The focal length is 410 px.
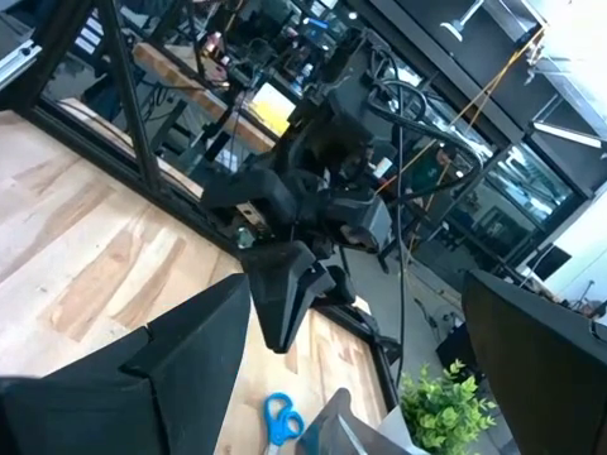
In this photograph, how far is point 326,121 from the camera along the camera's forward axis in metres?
0.340

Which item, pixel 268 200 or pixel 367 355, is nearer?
pixel 268 200

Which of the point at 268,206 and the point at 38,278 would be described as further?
the point at 38,278

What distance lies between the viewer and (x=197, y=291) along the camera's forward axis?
1.916ft

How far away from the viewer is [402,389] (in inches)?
21.59

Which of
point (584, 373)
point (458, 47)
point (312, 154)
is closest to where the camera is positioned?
point (584, 373)

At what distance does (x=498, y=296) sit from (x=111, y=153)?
0.719 m

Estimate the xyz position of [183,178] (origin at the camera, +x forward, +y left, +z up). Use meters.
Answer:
(0.826, 0.234, 0.096)

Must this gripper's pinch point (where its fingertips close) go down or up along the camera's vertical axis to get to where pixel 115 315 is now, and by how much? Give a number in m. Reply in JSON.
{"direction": "down", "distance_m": 0.076}

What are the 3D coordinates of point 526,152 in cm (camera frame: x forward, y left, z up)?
(409.0, -230.2, 77.6)

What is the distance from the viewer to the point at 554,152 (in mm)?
4050

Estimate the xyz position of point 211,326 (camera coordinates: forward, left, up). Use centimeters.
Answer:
(8.0, 1.7, -1.9)

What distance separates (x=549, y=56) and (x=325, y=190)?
182.39 inches

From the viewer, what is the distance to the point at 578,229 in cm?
403.1

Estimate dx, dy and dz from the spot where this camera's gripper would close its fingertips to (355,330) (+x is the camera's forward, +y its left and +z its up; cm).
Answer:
(69.8, -8.7, -18.5)

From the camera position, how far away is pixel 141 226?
2.010 feet

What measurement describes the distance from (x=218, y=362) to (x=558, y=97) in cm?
482.5

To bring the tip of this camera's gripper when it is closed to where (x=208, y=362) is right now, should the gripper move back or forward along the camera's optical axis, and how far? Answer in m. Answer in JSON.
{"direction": "back", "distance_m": 0.030}

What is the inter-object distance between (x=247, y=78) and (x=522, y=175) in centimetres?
354.3

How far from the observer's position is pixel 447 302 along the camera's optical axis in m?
4.924

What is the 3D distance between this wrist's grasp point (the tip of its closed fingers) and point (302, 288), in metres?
0.232

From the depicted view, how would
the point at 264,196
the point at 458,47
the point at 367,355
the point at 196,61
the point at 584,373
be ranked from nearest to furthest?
the point at 584,373
the point at 264,196
the point at 367,355
the point at 196,61
the point at 458,47

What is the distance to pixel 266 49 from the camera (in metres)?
1.744

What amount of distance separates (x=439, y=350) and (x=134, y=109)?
3462mm

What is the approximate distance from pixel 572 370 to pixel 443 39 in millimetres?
4339

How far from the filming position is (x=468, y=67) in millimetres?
3866

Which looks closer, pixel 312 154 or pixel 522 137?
pixel 312 154
